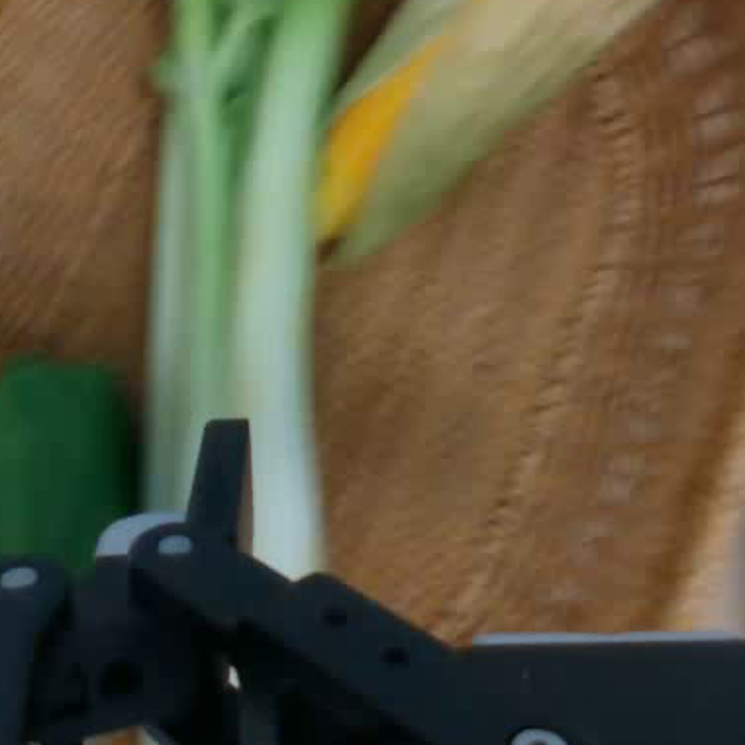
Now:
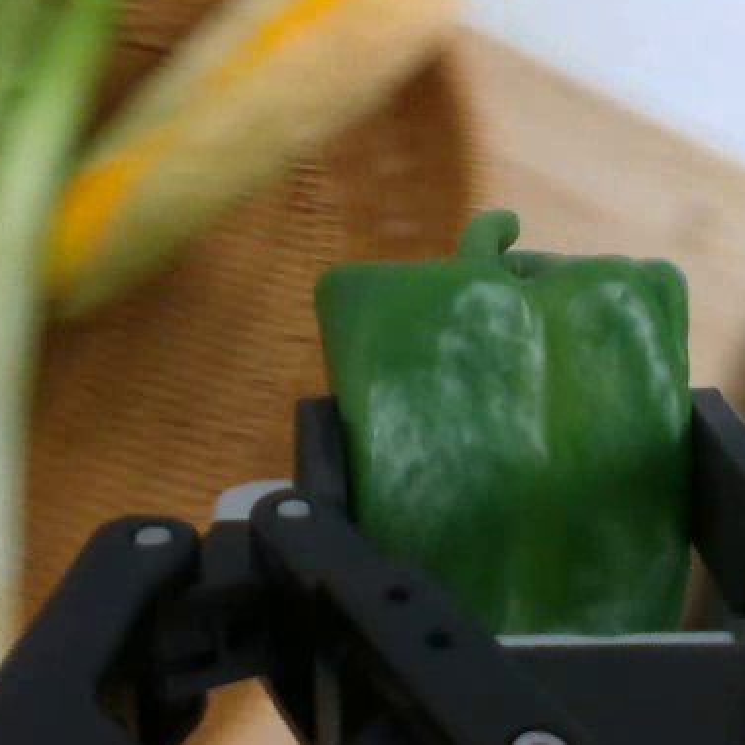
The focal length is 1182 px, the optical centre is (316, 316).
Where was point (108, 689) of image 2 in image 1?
on the gripper
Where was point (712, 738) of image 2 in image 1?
on the gripper
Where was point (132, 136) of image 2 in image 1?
[400, 51]
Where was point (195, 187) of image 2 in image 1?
[474, 100]
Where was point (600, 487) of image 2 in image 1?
out of view
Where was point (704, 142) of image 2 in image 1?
out of view
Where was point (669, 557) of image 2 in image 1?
out of view
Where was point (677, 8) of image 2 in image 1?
out of view
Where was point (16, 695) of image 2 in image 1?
on the gripper
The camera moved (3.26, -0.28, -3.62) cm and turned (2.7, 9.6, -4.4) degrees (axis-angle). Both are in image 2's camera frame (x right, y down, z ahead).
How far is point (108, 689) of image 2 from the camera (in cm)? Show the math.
Match in image 1: it moves with the camera, so can't triangulate
Depth by eye ≈ 11.5 cm
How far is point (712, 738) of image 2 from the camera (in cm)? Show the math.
Match in image 1: it moves with the camera, so can't triangulate
Depth by eye ≈ 10.4 cm
